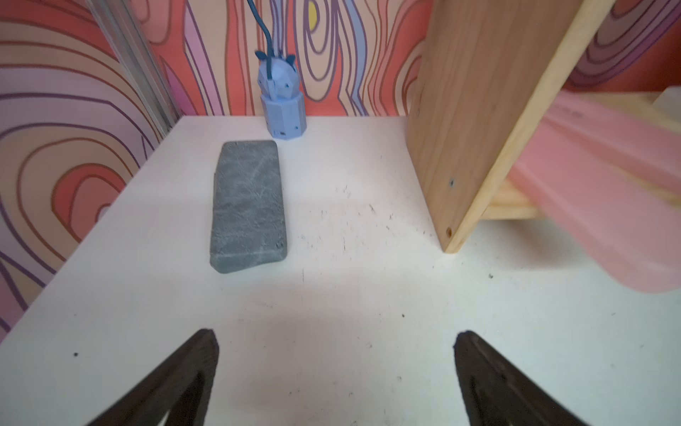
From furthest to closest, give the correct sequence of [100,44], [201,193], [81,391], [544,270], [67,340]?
[100,44] > [201,193] > [544,270] > [67,340] > [81,391]

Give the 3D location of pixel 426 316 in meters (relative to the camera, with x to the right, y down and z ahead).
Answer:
(0.071, 0.085, 0.201)

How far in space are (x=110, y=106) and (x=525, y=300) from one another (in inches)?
21.54

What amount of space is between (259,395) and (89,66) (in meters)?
0.422

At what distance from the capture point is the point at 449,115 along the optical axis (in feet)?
0.723

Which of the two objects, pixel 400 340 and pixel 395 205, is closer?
pixel 400 340

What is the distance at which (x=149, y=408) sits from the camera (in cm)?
6.1

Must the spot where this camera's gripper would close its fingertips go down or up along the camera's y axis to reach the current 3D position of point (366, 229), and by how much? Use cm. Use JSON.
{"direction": "up", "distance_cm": 3.0}

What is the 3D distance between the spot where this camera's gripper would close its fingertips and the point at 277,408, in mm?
109

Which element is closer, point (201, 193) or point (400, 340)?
point (400, 340)

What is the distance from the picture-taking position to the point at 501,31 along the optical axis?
0.150 m

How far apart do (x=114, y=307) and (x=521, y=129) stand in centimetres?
33.0

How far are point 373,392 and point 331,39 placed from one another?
0.424 m

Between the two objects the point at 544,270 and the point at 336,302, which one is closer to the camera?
the point at 336,302

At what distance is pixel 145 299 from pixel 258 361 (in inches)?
4.58

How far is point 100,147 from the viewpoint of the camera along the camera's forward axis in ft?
1.044

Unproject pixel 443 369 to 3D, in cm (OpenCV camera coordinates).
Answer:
(7.5, 11.1, 17.6)

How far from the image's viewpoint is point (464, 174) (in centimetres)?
19.7

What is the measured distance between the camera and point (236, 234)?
0.214m

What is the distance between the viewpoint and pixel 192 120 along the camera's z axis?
400mm

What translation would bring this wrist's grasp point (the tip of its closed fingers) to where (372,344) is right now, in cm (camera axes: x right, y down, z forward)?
(2.4, 4.9, 9.1)

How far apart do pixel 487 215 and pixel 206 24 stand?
44.4 cm

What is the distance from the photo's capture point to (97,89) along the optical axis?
316 mm

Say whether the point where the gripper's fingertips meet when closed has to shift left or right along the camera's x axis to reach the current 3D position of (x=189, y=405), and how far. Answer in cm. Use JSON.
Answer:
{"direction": "left", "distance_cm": 5.0}

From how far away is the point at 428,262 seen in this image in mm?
235

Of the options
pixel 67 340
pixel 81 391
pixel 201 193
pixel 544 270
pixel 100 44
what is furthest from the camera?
pixel 100 44

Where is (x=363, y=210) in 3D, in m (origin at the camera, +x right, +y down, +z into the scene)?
(0.025, 0.001, 0.276)
